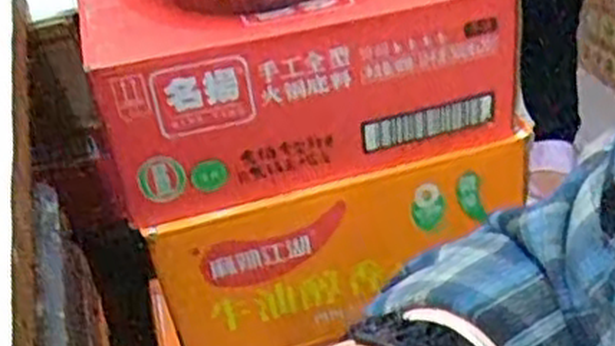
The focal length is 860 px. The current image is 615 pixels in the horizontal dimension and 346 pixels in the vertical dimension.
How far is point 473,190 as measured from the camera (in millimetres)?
962

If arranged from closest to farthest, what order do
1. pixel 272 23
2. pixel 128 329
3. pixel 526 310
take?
pixel 526 310
pixel 272 23
pixel 128 329

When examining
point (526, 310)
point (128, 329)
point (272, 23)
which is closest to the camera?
point (526, 310)

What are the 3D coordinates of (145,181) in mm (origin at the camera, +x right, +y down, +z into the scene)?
(-161, 9, 865)

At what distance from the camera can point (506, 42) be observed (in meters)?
0.882

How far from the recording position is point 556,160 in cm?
179.4

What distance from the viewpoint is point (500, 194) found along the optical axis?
3.227ft

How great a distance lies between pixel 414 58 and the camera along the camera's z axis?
841 millimetres

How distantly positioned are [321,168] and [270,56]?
14.1 centimetres

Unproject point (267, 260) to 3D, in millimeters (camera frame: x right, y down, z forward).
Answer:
(-43, 96, 941)

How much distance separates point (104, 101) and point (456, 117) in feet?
1.185

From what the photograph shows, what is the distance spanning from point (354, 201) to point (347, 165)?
0.045 metres

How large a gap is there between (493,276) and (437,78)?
0.585m

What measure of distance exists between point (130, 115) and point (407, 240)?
0.342 m

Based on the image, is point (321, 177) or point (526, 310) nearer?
point (526, 310)

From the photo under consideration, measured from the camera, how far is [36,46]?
0.821 m

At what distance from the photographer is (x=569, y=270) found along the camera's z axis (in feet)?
0.973

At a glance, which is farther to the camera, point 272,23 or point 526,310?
point 272,23

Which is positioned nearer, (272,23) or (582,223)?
(582,223)

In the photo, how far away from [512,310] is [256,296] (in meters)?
0.689

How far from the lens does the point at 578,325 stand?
0.950 feet

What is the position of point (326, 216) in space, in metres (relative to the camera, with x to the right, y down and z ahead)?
(0.021, 0.046, 0.928)

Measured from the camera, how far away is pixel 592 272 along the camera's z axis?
290mm
